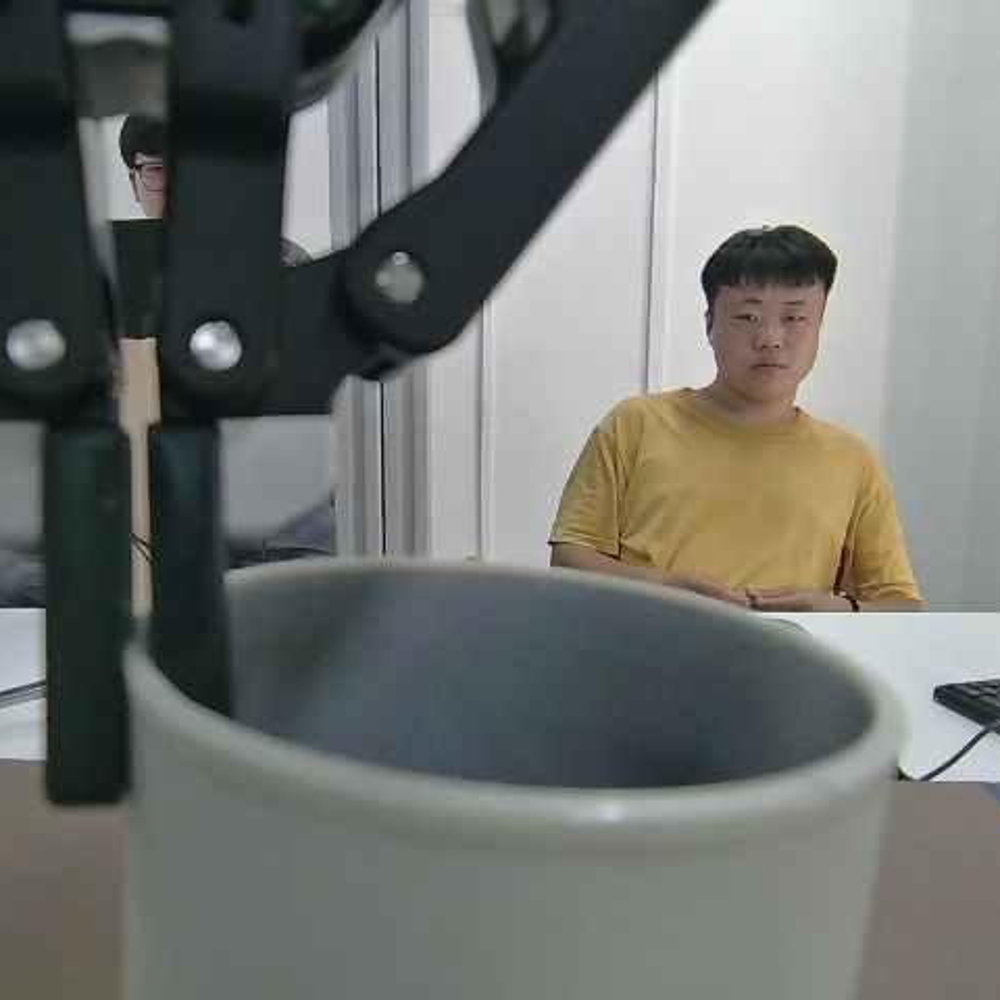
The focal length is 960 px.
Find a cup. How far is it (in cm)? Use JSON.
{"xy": [378, 796], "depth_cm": 8.6}
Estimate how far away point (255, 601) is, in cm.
15.3
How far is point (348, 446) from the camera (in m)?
0.61
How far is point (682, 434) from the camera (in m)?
1.62
